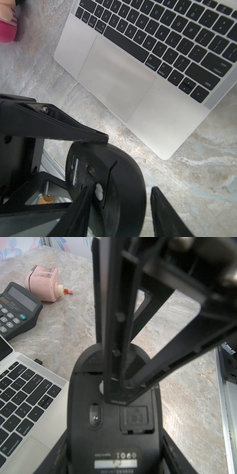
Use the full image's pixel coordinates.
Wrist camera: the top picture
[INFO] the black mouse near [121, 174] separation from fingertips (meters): 0.021
